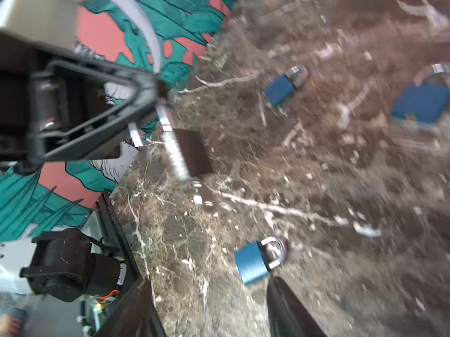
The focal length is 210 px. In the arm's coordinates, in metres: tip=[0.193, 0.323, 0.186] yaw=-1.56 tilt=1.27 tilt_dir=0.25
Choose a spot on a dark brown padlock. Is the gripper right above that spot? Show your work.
Dark brown padlock: at (194, 150)
Spot straight below the gripper: (318, 327)
Gap right in the image ~ 0.006 m, after correcting for the viewing angle (in raw pixels, the point is left of the landing spot)
Gap up in the image ~ 0.064 m
Image right, in the arm's axes = (cos(yaw), sin(yaw)) = (cos(-1.56), sin(-1.56)) = (0.011, -1.000)
Image up, in the arm's axes = (-sin(yaw), cos(yaw)) = (1.000, 0.011)
Move = gap right * image right + gap up * image up = 0.006 * (0.011, -1.000) + 0.064 * (1.000, 0.011) = (0.064, -0.005) m
Target = tip + move = (0.193, 0.323) + (0.064, -0.005) = (0.257, 0.318) m
Distance to move = sqrt(0.064**2 + (-0.005)**2) = 0.064 m
Lined up (within 0.02 m)? 0.064 >= 0.02, so no
